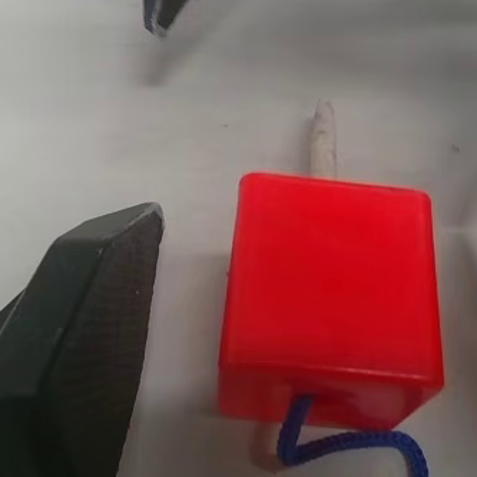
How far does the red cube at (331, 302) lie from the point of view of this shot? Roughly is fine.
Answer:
approximately 8 centimetres
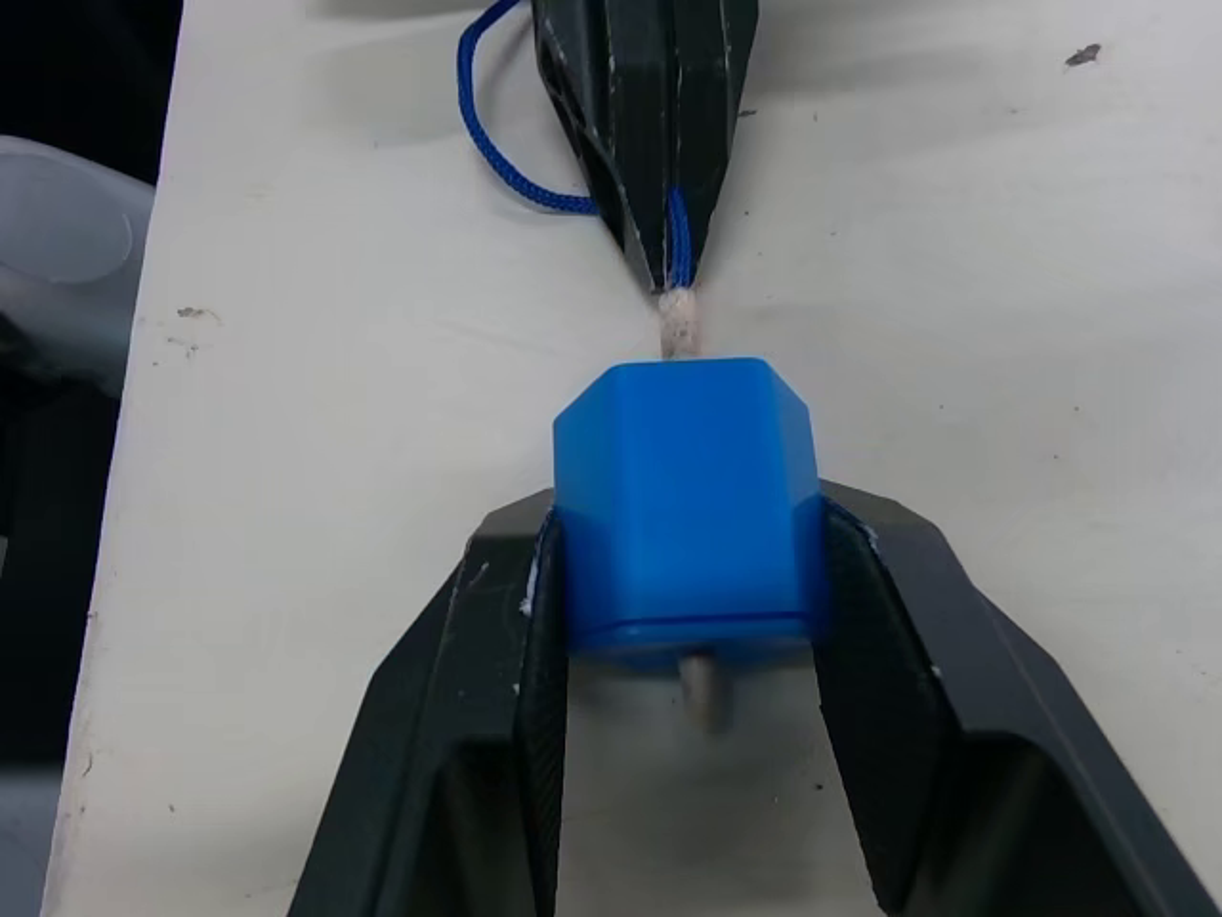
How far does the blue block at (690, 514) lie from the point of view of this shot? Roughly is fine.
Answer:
approximately 8 centimetres
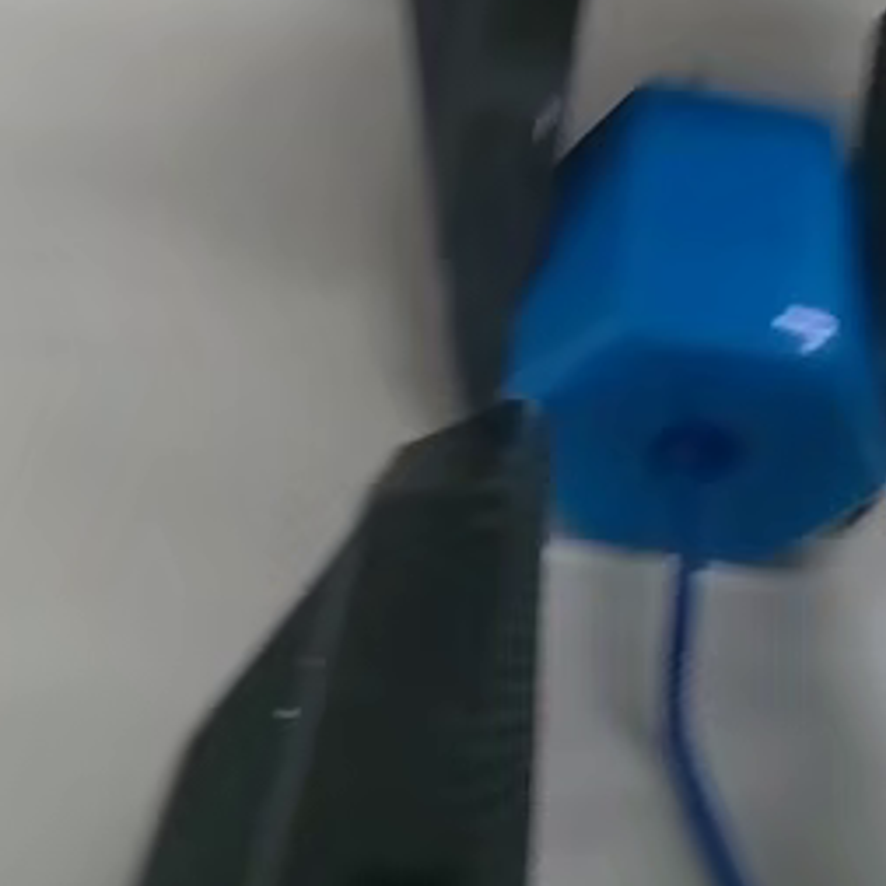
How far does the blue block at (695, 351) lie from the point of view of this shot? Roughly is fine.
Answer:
approximately 11 centimetres
